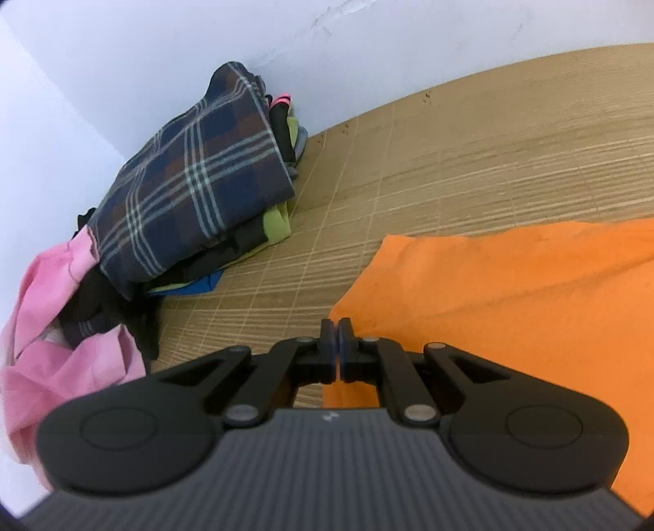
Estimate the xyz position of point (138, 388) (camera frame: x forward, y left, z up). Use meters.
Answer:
(0.061, 0.048, -0.028)

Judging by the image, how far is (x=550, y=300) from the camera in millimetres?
132

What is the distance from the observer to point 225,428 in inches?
2.22

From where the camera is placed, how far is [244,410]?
2.37 inches

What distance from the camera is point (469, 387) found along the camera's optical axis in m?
0.066

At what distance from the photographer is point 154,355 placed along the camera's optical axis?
1.248 feet

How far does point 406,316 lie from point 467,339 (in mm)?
41

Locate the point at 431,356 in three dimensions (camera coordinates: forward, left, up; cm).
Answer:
(8.8, -3.0, -2.4)

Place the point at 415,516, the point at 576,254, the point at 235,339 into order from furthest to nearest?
the point at 235,339
the point at 576,254
the point at 415,516

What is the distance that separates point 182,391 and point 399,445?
51mm

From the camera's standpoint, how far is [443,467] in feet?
0.144

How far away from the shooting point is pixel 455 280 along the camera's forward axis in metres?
0.173

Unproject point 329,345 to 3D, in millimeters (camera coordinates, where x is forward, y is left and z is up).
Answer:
(103, 1, -24)

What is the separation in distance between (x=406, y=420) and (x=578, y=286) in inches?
5.53

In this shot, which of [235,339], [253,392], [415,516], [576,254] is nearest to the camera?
[415,516]

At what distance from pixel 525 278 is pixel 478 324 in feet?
0.127

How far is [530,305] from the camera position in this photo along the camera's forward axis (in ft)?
0.450

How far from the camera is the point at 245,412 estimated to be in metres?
0.060

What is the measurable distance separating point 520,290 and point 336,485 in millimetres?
148

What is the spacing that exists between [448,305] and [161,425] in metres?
0.155

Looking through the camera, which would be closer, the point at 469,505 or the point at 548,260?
the point at 469,505

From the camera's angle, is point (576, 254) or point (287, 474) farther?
point (576, 254)

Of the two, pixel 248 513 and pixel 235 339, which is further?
pixel 235 339
